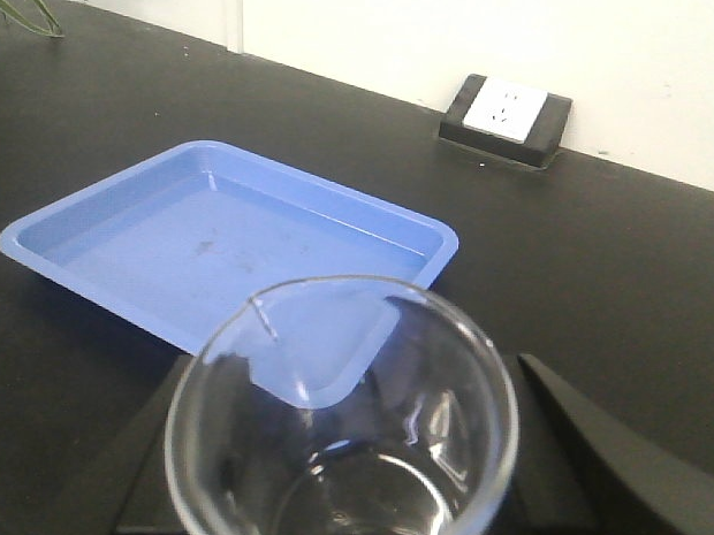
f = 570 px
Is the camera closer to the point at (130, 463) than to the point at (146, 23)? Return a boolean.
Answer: True
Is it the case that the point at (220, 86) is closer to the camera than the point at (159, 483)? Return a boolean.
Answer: False
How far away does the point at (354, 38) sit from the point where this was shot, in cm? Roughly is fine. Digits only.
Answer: 89
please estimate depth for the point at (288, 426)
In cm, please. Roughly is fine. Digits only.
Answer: 12
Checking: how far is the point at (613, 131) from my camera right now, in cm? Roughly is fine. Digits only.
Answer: 75
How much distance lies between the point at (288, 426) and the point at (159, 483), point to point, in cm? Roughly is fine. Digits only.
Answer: 4
